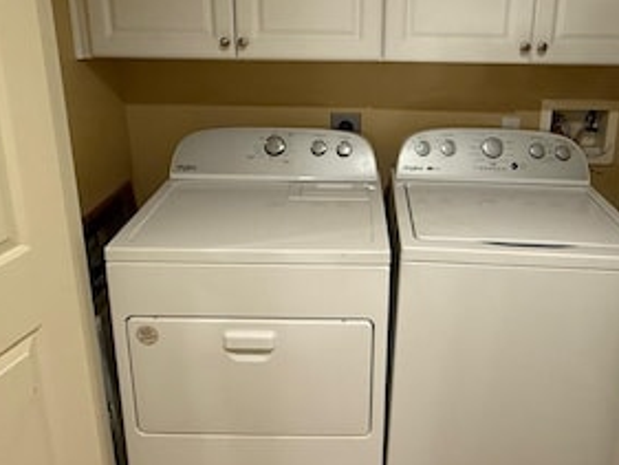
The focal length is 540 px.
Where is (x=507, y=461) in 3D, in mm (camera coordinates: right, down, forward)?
(563, 616, 1602)

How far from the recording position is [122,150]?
2.05 meters

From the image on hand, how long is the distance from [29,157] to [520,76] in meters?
1.51

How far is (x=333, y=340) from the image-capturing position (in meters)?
1.47

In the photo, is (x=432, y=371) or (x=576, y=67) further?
(x=576, y=67)

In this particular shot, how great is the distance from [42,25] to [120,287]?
65cm

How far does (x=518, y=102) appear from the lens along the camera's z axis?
1827mm

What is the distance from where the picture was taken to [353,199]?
1652mm

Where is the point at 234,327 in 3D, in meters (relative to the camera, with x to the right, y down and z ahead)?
(-0.18, 0.22, 1.47)

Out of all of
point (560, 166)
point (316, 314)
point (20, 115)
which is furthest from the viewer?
point (560, 166)

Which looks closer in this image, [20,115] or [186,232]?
[20,115]

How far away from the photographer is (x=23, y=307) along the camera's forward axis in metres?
1.20

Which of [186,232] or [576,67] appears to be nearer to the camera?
[186,232]

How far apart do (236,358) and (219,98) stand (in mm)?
944

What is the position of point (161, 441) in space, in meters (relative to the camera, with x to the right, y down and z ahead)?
(-0.39, 0.55, 1.68)

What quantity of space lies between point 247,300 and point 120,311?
330 millimetres

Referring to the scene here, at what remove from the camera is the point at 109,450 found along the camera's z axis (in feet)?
5.56

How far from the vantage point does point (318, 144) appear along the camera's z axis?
1789 mm

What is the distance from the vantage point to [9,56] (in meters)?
1.04

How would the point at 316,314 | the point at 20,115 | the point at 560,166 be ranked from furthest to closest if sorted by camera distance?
the point at 560,166, the point at 316,314, the point at 20,115

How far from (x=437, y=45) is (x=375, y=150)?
21.8 inches

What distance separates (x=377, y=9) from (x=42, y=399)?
4.18 feet

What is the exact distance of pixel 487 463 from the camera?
5.30 ft
